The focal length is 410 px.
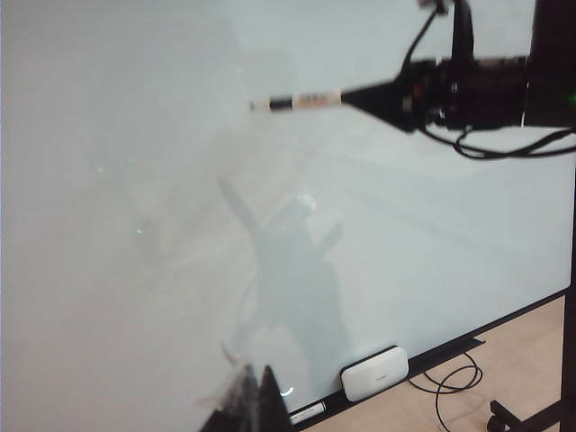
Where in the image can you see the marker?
[297, 101]

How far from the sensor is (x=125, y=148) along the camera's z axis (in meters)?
0.522

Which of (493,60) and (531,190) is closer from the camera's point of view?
(493,60)

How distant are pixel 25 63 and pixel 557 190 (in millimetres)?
907

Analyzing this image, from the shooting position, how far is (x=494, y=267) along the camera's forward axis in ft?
2.656

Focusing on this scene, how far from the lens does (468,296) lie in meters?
0.804

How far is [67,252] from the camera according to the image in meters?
0.529

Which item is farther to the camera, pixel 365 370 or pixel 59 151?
pixel 365 370

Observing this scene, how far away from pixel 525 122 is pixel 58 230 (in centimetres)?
52.6

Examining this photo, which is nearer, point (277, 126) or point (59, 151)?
point (59, 151)

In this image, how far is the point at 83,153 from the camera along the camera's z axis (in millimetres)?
507

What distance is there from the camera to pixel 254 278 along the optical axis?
0.632 meters

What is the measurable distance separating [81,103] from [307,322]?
0.461m

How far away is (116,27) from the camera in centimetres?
48.7

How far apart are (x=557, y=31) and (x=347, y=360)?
60.1cm

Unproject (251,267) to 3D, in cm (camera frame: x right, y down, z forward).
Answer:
(-6.8, 7.8, 62.5)

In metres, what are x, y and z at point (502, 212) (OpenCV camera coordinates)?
(0.392, -0.008, 0.779)

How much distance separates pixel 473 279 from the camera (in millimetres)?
797

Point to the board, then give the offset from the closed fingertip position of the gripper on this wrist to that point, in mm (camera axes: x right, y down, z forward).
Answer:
[136,226], offset (-205, -25, 456)
